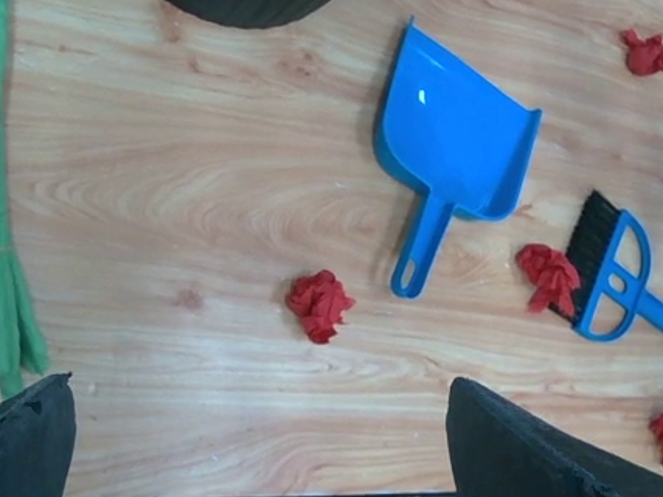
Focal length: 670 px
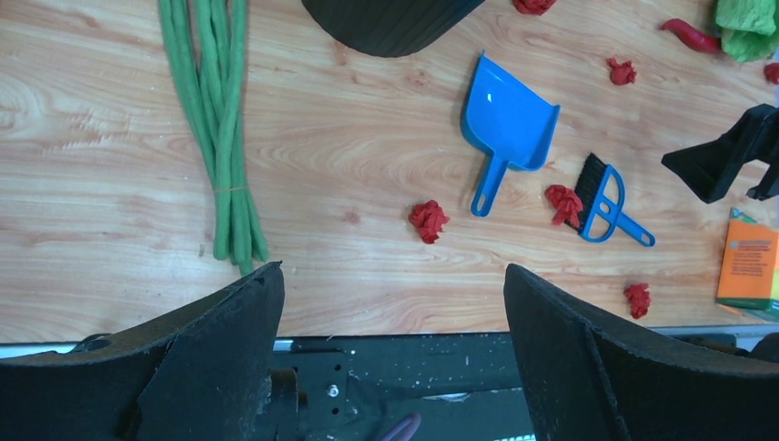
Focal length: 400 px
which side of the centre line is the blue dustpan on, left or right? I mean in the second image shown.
right
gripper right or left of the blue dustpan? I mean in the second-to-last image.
left
